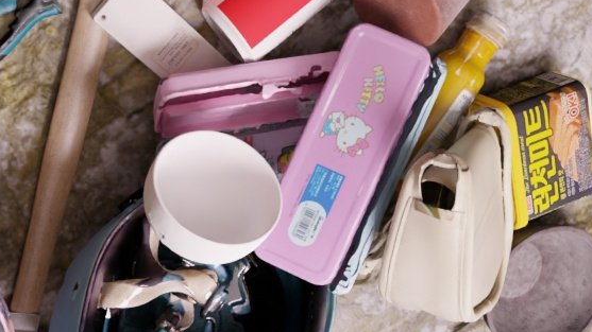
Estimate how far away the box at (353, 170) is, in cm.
81.7
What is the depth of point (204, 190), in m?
0.722
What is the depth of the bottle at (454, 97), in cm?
92.4
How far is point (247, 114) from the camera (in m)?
0.839
